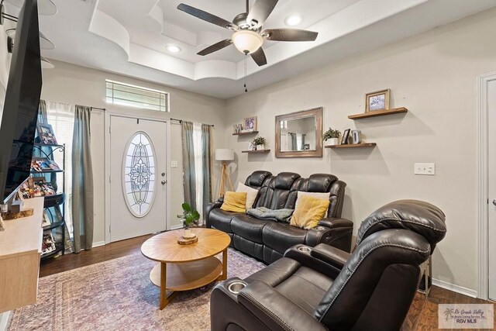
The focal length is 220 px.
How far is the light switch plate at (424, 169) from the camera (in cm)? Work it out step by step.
Opposite edges: (413, 168), (435, 168)
Actual size ≈ 24.3 cm
Apparent size = 435 - 413 = 22 px
Depth = focal length × actual size / apparent size = 220 × 24.3 / 22 = 243.0 cm
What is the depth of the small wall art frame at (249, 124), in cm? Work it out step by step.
Opposite edges: (250, 116), (250, 131)
Actual size ≈ 31.0 cm
Apparent size = 131 - 116 = 15 px
Depth = focal length × actual size / apparent size = 220 × 31.0 / 15 = 454.7 cm
